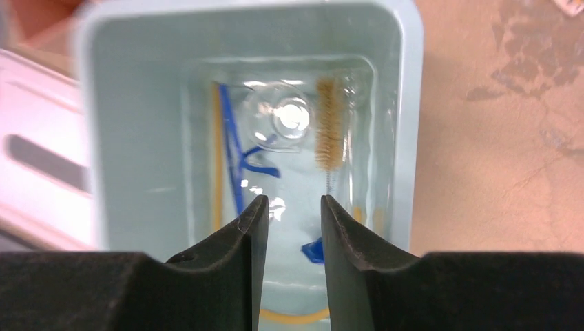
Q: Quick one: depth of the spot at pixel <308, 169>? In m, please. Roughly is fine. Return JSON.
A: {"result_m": 0.32}
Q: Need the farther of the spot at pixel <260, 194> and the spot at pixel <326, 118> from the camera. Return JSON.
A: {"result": "spot at pixel <260, 194>"}
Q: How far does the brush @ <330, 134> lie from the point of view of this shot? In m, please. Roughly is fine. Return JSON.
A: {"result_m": 0.27}
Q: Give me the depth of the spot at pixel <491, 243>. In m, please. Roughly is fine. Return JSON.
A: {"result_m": 0.30}
